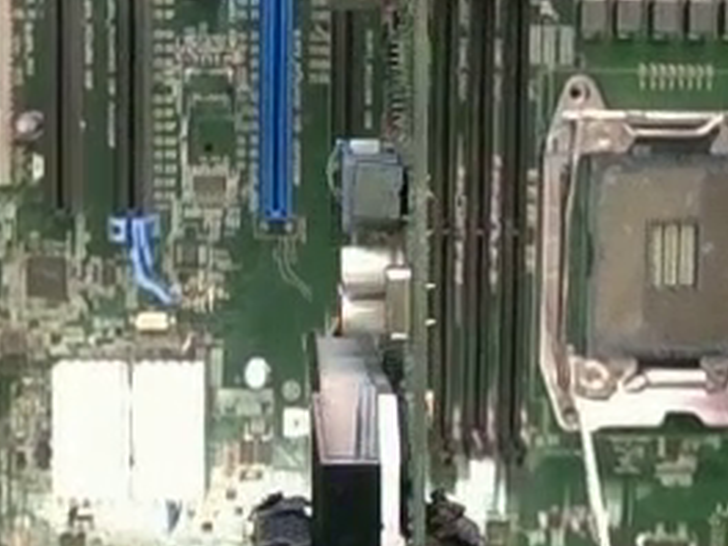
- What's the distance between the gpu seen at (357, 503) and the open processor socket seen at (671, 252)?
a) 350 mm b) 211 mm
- b) 211 mm
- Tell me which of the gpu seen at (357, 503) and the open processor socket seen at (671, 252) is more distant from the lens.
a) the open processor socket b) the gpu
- a) the open processor socket
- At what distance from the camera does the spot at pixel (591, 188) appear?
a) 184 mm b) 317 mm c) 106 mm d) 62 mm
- b) 317 mm
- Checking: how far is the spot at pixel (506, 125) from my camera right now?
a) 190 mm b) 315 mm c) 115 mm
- b) 315 mm
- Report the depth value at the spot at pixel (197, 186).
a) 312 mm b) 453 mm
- a) 312 mm
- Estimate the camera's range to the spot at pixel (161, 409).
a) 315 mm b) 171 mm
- a) 315 mm
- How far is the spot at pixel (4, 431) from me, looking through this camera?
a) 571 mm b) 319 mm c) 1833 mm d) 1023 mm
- b) 319 mm
